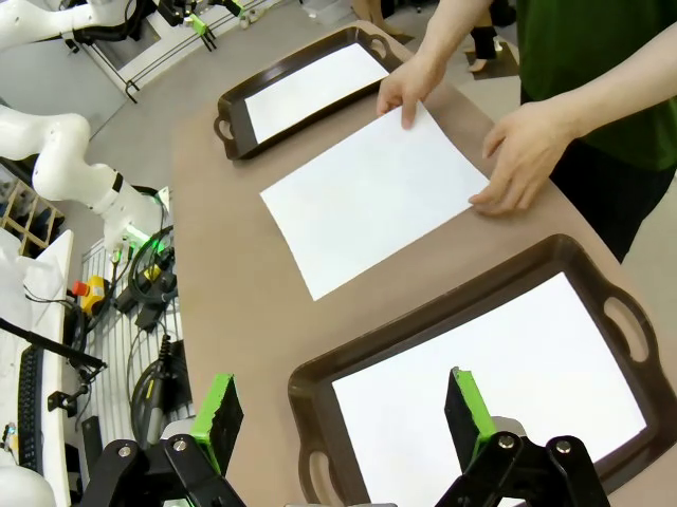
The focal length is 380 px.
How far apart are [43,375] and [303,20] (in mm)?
3652

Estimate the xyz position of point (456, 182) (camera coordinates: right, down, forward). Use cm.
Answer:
(16.7, -11.9, 52.4)

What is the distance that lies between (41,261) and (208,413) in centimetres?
135.4

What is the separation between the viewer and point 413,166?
565 millimetres

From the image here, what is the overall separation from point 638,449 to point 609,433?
1.68 inches

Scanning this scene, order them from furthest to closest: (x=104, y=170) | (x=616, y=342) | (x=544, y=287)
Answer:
(x=104, y=170)
(x=544, y=287)
(x=616, y=342)

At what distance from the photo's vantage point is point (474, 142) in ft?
1.793

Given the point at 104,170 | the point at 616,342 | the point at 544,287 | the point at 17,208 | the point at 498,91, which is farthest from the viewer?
the point at 17,208

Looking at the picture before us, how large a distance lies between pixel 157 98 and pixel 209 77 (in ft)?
2.592

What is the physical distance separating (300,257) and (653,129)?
0.587 metres

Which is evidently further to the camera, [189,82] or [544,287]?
[189,82]

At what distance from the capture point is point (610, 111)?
1.112ft

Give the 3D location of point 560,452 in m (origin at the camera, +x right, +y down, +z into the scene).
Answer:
(0.062, 0.053, 0.087)

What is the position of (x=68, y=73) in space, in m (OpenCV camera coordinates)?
(-3.279, -2.313, 3.332)

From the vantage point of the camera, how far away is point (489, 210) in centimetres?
46.9

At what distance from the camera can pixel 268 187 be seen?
0.662 metres

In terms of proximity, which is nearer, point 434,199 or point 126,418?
point 434,199

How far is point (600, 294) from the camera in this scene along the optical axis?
363mm

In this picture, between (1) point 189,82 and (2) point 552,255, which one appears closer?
(2) point 552,255

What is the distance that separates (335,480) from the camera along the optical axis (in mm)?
384

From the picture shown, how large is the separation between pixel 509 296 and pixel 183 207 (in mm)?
629

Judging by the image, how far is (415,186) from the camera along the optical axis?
54.6cm

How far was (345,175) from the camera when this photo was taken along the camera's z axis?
606 millimetres
